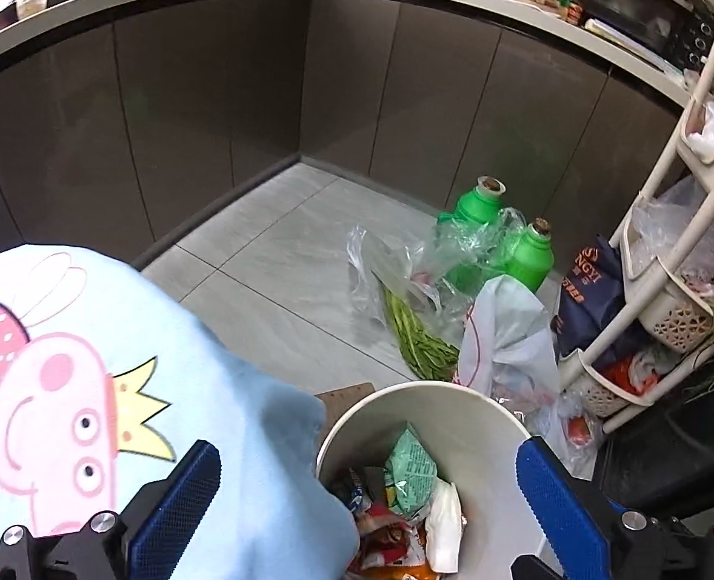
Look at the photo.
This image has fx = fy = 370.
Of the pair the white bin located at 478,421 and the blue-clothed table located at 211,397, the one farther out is the white bin.
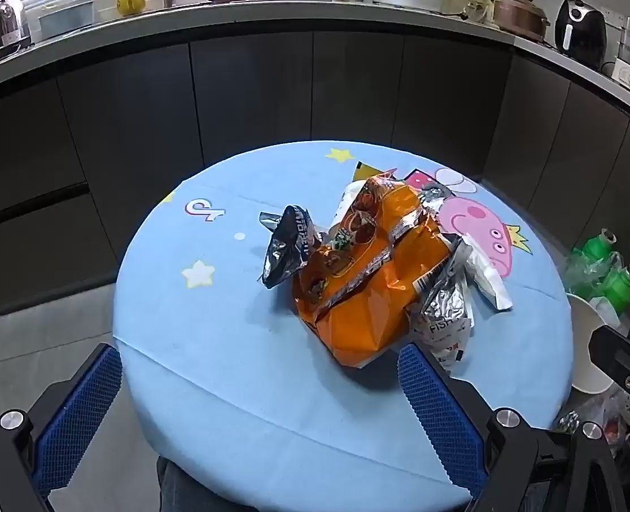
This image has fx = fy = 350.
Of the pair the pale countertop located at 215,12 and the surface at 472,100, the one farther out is the surface at 472,100.
